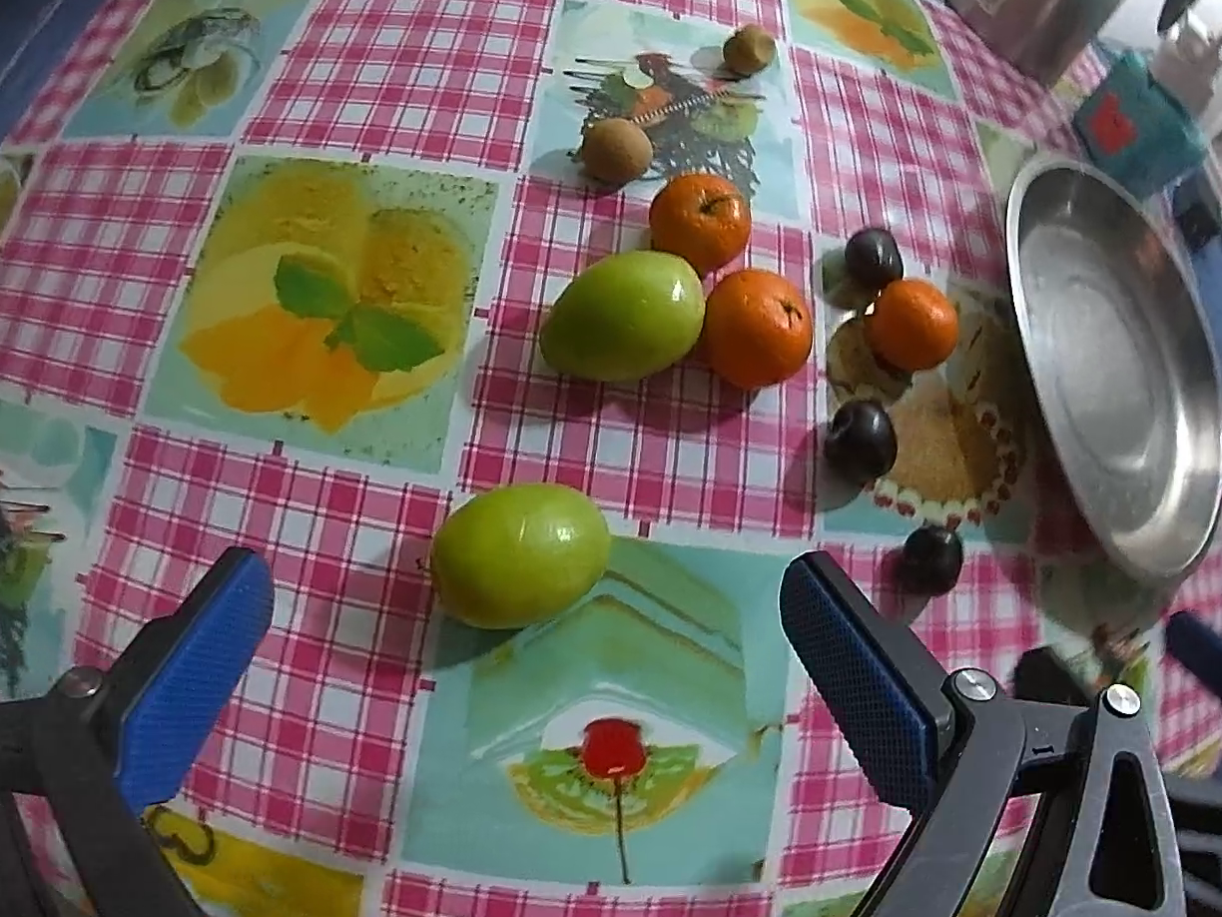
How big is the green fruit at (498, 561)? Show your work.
Actual size ≈ 4.9 cm
Edge pixels: (433, 582), (606, 527)
Apparent size = sqrt((606 - 433)^2 + (582 - 527)^2) = 182 px
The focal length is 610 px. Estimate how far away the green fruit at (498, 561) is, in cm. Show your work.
Depth = focal length * actual size / apparent size = 610 * 4.9 / 182 = 16.4 cm
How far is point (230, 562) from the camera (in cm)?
9.6
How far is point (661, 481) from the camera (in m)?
0.195
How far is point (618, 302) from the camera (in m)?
0.179
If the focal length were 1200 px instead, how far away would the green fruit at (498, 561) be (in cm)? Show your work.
Depth = focal length * actual size / apparent size = 1200 * 4.9 / 182 = 32.3 cm
